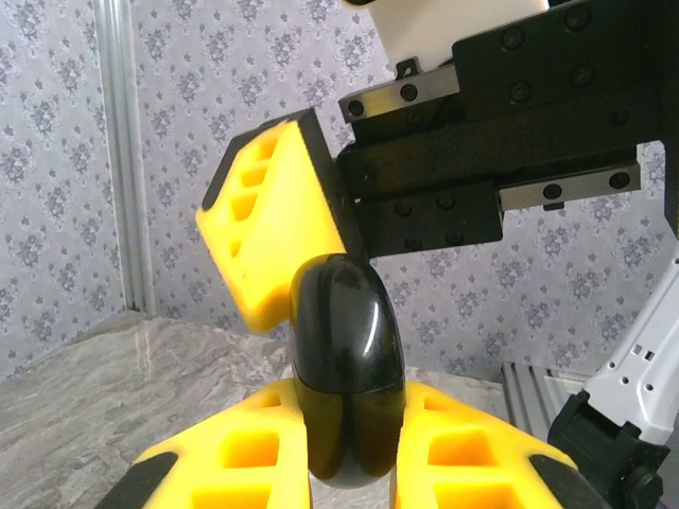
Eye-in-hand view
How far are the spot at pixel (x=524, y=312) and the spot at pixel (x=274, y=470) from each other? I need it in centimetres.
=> 73 cm
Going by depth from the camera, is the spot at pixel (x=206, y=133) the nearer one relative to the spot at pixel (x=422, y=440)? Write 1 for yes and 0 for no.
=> 0
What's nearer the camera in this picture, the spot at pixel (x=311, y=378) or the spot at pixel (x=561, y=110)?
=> the spot at pixel (x=311, y=378)
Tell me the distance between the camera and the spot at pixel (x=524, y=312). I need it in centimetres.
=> 71 cm
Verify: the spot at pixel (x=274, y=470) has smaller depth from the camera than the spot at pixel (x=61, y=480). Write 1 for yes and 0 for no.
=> 1
